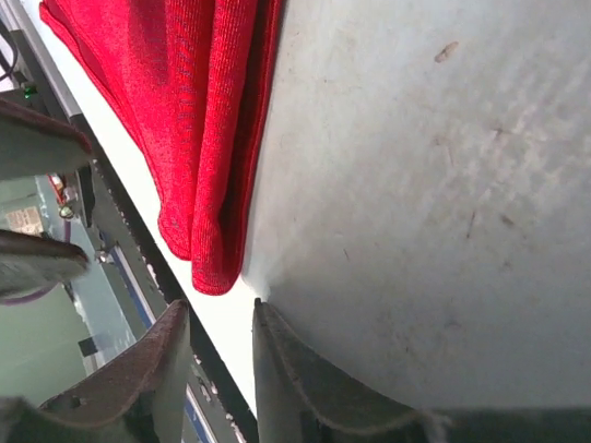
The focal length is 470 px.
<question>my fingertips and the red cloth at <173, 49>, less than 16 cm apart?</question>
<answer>yes</answer>
